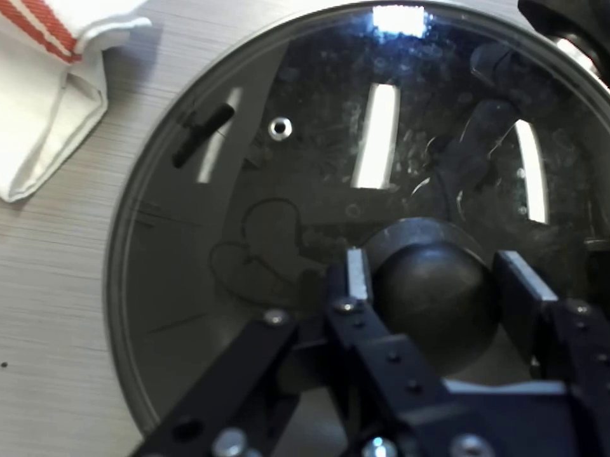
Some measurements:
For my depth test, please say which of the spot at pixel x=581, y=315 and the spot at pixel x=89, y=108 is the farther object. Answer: the spot at pixel x=89, y=108
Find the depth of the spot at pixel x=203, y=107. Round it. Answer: 21 centimeters
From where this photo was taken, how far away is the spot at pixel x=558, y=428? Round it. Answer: 8 centimeters
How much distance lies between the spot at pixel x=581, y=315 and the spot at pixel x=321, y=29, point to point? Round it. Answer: 16 centimeters
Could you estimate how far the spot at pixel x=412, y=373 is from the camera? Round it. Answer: 9 centimeters
